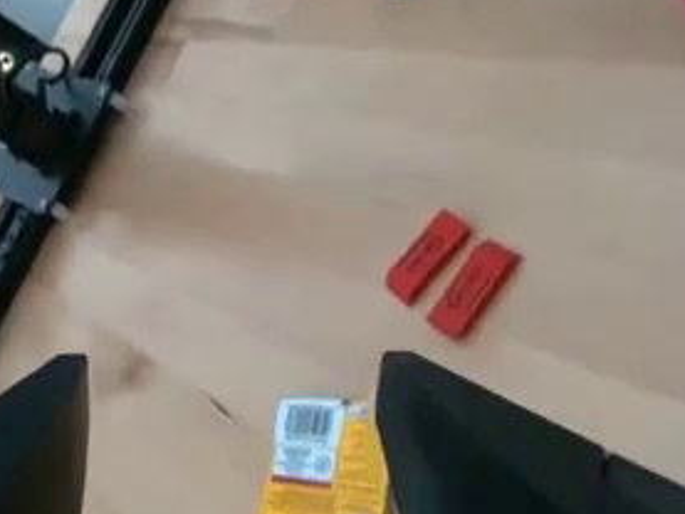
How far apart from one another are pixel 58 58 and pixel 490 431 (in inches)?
27.09

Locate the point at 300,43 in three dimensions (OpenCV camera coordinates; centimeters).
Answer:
(-3.0, -14.8, 56.3)

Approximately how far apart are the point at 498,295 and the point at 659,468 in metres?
0.101

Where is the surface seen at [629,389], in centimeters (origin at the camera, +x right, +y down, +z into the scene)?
(10.9, 5.2, 34.7)

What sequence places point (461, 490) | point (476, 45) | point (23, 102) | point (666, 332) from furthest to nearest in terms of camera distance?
point (23, 102), point (476, 45), point (666, 332), point (461, 490)

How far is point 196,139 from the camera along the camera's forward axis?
1.935 ft

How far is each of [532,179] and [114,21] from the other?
0.457 meters

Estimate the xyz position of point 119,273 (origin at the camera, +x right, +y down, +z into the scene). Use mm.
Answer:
(-165, 12, 582)

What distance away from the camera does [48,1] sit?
9.574 ft

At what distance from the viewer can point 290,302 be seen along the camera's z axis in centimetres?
47.1

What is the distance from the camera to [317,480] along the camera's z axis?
39.6 centimetres

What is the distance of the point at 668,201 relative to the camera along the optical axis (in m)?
0.370

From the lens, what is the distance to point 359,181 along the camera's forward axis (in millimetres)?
477

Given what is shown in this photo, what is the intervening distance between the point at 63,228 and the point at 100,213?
0.162 ft

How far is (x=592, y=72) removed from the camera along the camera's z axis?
0.417 metres

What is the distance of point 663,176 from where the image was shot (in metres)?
0.376

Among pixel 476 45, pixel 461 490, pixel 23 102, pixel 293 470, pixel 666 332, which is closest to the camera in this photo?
pixel 461 490

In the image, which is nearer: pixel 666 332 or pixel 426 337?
pixel 666 332

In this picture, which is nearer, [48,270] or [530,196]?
[530,196]

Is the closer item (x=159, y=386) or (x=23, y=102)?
(x=159, y=386)

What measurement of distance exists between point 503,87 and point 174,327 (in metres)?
0.246

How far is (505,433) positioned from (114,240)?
553 mm

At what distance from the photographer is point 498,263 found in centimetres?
40.0
